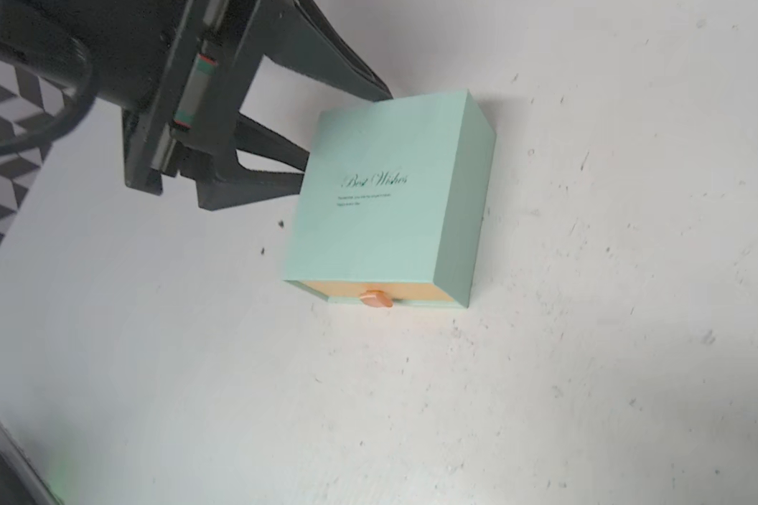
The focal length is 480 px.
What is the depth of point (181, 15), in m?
0.184
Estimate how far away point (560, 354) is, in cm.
20.9
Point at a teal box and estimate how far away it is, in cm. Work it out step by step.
Position in the image: (395, 184)
Edges: (373, 305), (406, 98)
Apparent size = √((406 - 373)² + (305 - 98)²) = 210 px
Real size ≈ 9.9 cm
Distance = focal length × real size / apparent size = 480 × 9.9 / 210 = 22.6 cm
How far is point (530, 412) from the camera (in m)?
0.207
